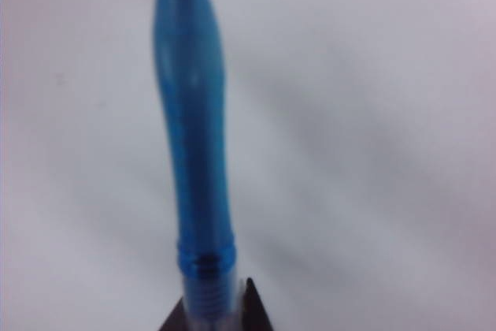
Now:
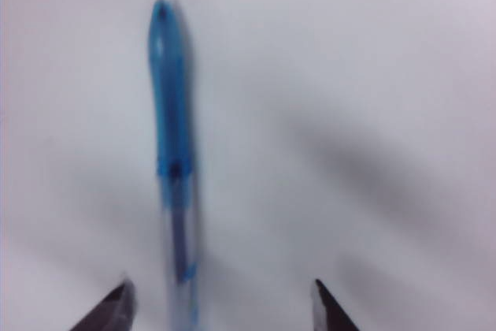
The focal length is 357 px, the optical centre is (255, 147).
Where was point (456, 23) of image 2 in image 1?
[484, 23]
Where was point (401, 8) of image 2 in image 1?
[437, 5]
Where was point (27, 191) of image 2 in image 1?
[75, 148]
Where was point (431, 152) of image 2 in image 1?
[448, 138]
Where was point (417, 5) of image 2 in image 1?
[451, 3]
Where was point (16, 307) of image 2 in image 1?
[53, 255]
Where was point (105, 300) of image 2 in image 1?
on the gripper
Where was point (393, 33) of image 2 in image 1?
[426, 27]
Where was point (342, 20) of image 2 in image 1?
[381, 12]
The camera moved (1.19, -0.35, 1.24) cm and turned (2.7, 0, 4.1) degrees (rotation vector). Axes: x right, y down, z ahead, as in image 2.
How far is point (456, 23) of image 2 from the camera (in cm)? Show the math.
In image 1: (484, 23)
Lens distortion: small
With the camera's turn undone = (484, 23) rotated by (-2.7, 0, -4.1) degrees = (472, 26)
Shift in x = 472 - 456 = 16 px
Pixels from centre = 472 - 255 = 217 px
Depth = (focal length * move right - pixels from centre * move ahead) / shift = (357 * 1.19 - 217 * 1.24) / 16 = (424.83 - 269.08) / 16 = 155.75 / 16 = 9.7 cm
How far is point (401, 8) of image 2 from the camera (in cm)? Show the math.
In image 1: (437, 5)
Lens distortion: small
With the camera's turn undone = (437, 5) rotated by (-2.7, 0, -4.1) degrees = (424, 12)
Shift in x = 424 - 401 = 23 px
Pixels from centre = 424 - 255 = 169 px
Depth = (focal length * move right - pixels from centre * move ahead) / shift = (357 * 1.19 - 169 * 1.24) / 23 = (424.83 - 209.56) / 23 = 215.27 / 23 = 9.4 cm
